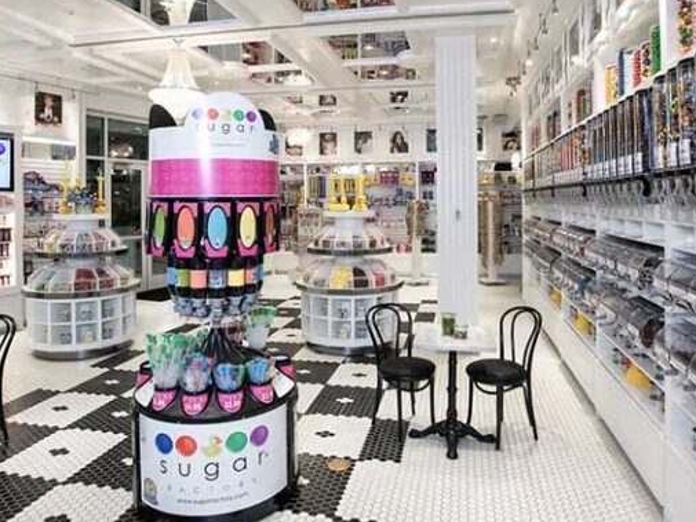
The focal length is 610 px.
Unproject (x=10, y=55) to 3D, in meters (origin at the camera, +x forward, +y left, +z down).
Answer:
(7.43, 4.22, -2.57)

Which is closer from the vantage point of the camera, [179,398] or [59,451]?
[179,398]

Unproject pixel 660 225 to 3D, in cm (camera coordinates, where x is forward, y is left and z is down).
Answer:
(357, -183, -21)

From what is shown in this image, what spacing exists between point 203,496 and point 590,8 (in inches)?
179

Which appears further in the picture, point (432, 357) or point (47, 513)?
point (432, 357)

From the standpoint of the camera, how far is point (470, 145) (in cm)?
660

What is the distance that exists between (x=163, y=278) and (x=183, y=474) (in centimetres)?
947

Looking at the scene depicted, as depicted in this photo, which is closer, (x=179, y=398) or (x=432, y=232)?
(x=179, y=398)

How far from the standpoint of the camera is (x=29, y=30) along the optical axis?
6407 mm

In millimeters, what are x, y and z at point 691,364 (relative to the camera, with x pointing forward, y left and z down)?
(2759, -1535, 460)

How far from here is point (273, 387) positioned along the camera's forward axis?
3.35 meters

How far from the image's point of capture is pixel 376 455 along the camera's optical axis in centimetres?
410

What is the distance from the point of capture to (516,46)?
7.50 meters

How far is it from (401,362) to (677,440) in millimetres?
1816

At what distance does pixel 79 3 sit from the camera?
5622mm

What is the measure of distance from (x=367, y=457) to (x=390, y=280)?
300cm

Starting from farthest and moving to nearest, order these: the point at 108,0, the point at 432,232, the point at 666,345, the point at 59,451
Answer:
the point at 432,232, the point at 108,0, the point at 59,451, the point at 666,345

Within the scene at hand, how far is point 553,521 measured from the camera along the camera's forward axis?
328 centimetres

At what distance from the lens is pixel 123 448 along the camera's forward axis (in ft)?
13.9

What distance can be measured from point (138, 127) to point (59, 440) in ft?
26.0

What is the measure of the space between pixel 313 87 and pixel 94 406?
6.09 m

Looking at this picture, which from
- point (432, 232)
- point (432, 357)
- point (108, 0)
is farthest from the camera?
point (432, 232)

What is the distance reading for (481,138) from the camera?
13676 millimetres
